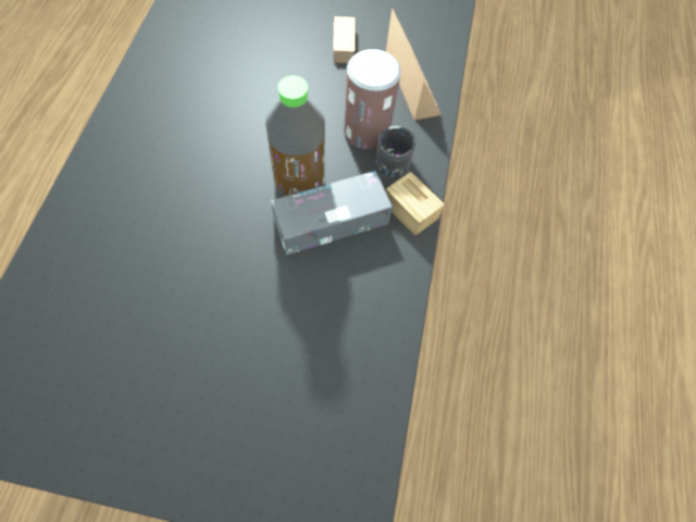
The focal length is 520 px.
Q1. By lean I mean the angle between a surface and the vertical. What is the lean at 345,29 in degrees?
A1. 90 deg

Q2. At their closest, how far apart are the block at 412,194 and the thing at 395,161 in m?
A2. 0.018 m

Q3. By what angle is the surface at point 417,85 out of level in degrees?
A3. 89 deg

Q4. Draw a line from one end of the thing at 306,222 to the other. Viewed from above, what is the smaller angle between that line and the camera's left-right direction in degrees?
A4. 20 deg

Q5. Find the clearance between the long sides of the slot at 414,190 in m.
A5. 0.015 m

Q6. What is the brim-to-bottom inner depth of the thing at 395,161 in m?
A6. 0.044 m

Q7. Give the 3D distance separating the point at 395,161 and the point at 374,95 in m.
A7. 0.092 m

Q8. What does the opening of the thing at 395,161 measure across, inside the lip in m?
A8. 0.044 m

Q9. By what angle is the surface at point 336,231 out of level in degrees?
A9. 90 deg

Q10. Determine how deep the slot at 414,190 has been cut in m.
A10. 0.007 m

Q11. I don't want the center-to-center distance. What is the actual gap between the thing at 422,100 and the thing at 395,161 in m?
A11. 0.059 m

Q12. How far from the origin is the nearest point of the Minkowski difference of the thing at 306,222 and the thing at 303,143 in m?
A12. 0.008 m

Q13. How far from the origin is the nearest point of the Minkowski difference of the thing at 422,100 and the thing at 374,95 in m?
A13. 0.041 m

